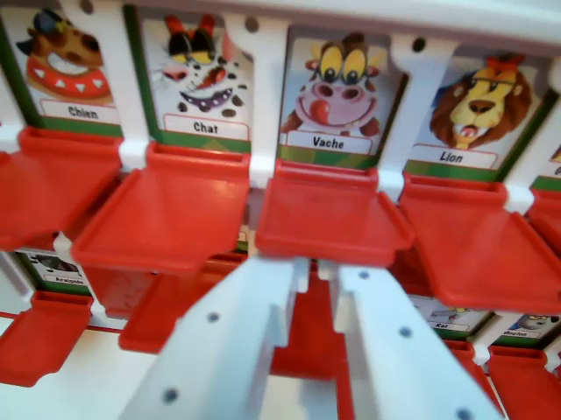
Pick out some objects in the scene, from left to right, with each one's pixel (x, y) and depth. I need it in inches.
- animal picture card: [51, 273], 4.9 in
- animal picture card: [60, 64], 2.7 in
- animal picture card: [198, 83], 2.7 in
- animal picture card: [341, 88], 2.7 in
- animal picture card: [454, 318], 4.8 in
- animal picture card: [485, 101], 2.6 in
- animal picture card: [532, 326], 4.8 in

